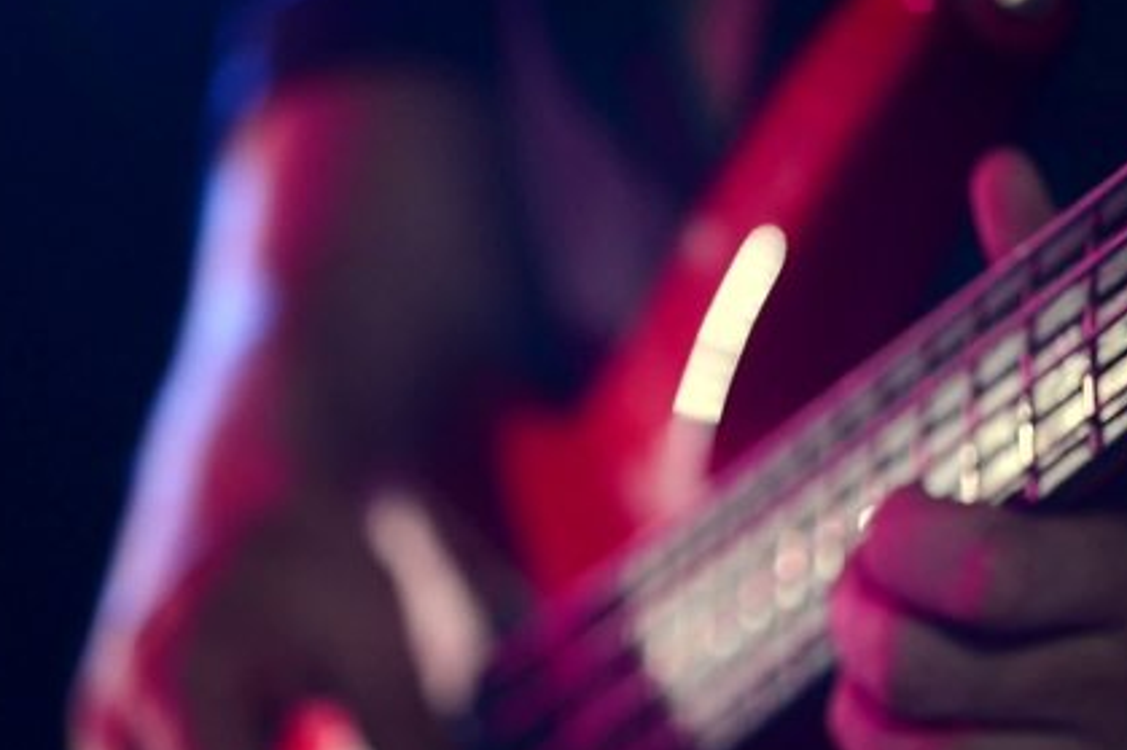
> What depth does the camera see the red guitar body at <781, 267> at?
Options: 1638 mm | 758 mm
758 mm
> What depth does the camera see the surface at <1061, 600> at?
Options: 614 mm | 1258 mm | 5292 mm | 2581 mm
614 mm
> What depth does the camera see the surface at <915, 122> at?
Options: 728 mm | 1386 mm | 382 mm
728 mm
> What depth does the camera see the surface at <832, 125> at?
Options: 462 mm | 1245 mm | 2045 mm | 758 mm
758 mm
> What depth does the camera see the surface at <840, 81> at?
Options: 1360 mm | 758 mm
758 mm
